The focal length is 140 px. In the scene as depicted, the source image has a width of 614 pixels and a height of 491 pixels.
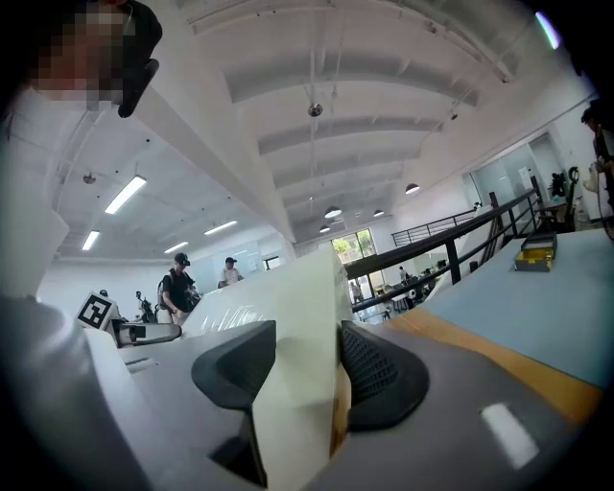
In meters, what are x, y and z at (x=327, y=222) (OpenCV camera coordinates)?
(0.955, -1.269, 6.814)

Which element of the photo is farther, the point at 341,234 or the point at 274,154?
the point at 341,234

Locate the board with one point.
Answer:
(296, 384)

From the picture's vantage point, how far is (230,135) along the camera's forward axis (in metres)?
1.344

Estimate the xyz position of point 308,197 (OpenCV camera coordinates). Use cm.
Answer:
(3.2, -187.5, 511.0)

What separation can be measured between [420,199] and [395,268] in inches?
133.13

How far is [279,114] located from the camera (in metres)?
1.976

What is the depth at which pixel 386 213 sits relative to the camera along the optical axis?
682.2cm

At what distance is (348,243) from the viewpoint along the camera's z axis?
23.164ft

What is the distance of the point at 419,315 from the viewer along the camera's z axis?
458 mm

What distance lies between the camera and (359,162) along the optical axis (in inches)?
154.02

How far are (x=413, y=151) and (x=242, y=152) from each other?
5.394m

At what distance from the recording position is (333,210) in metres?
3.744

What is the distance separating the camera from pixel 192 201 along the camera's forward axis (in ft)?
11.090

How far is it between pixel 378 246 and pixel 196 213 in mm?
7621

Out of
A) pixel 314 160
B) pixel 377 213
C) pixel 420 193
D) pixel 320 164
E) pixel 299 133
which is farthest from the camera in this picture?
pixel 377 213

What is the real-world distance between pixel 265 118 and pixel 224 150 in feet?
5.009

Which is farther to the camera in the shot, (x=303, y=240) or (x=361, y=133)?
(x=303, y=240)
